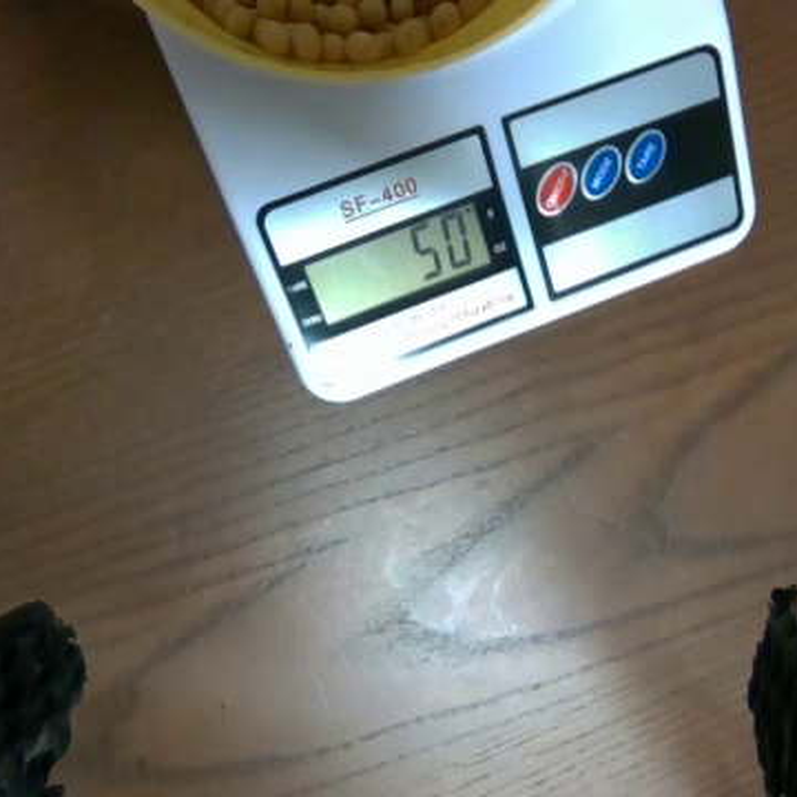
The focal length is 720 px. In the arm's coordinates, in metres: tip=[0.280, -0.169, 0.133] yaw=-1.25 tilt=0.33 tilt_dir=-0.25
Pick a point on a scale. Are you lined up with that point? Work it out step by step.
Scale: at (468, 198)
Going straight down, the gripper lands at: (337, 426)
Gap right in the image ≈ 0.036 m
Gap up in the image ≈ 0.071 m
Image right, in the arm's axes = (cos(yaw), sin(yaw)) = (cos(-1.25), sin(-1.25)) = (0.315, -0.949)
Image up, in the arm's axes = (-sin(yaw), cos(yaw)) = (0.949, 0.315)
Move = gap right × image right + gap up × image up = 0.036 × (0.315, -0.949) + 0.071 × (0.949, 0.315) = (0.079, -0.012) m
Target = tip + move = (0.280, -0.169) + (0.079, -0.012) = (0.359, -0.181) m
Length of the move = √(0.079² + (-0.012)²) = 0.080 m
Lined up (within 0.02 m)? 0.080 ≥ 0.02, so no
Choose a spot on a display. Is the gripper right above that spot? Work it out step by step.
Display: at (419, 255)
Going straight down, the gripper lands at: (337, 426)
Gap right in the image ≈ 0.022 m
Gap up in the image ≈ 0.055 m
Image right, in the arm's axes = (cos(yaw), sin(yaw)) = (cos(-1.25), sin(-1.25)) = (0.315, -0.949)
Image up, in the arm's axes = (-sin(yaw), cos(yaw)) = (0.949, 0.315)
Move = gap right × image right + gap up × image up = 0.022 × (0.315, -0.949) + 0.055 × (0.949, 0.315) = (0.059, -0.004) m
Target = tip + move = (0.280, -0.169) + (0.059, -0.004) = (0.339, -0.173) m
Length of the move = √(0.059² + (-0.004)²) = 0.059 m
Lined up (within 0.02 m)? 0.059 ≥ 0.02, so no
